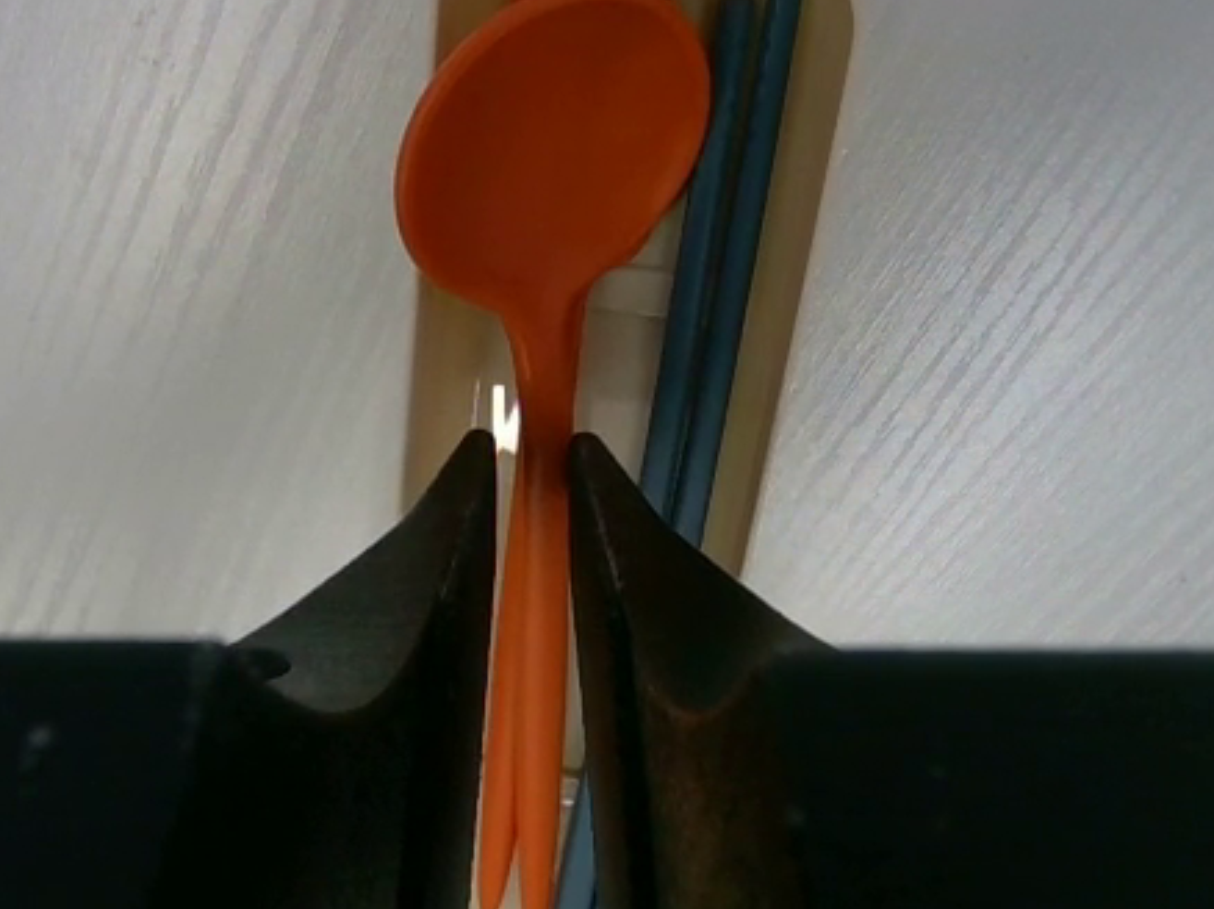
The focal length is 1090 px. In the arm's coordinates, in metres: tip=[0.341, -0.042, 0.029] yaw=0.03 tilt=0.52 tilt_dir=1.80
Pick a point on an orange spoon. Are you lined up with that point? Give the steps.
Orange spoon: pixel (552, 139)
Where the gripper would land: (526, 471)
Offset right in the picture ~ 0.003 m
Offset up in the picture ~ 0.046 m
Picture right, in the arm's axes = (cos(yaw), sin(yaw)) = (cos(0.03), sin(0.03)) = (1.000, 0.030)
Picture up, in the arm's axes = (-sin(yaw), cos(yaw)) = (-0.030, 1.000)
Move = offset right * picture right + offset up * picture up = 0.003 * (1.000, 0.030) + 0.046 * (-0.030, 1.000) = (0.002, 0.046) m
New position = tip + move = (0.341, -0.042) + (0.002, 0.046) = (0.343, 0.004) m
Length of the move = sqrt(0.002**2 + 0.046**2) = 0.046 m
Lined up (within 0.02 m)? 0.046 >= 0.02, so no
